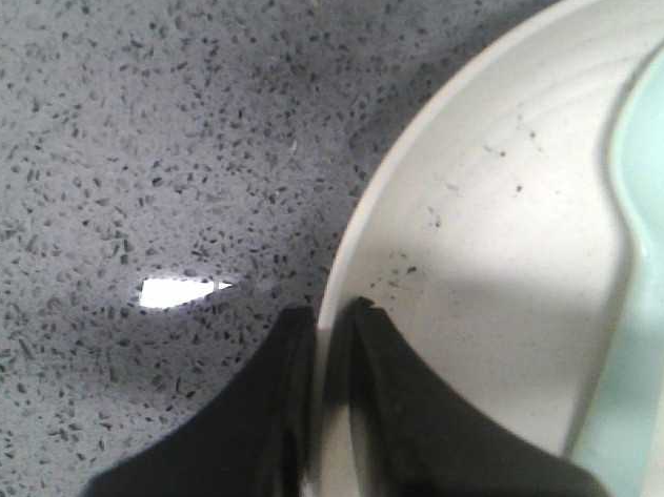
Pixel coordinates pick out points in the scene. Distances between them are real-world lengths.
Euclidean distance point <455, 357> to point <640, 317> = 0.049 m
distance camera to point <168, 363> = 0.137 m
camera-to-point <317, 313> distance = 0.135 m
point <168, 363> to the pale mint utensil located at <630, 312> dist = 0.123 m
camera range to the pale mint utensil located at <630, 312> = 0.139 m
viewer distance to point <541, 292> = 0.139 m
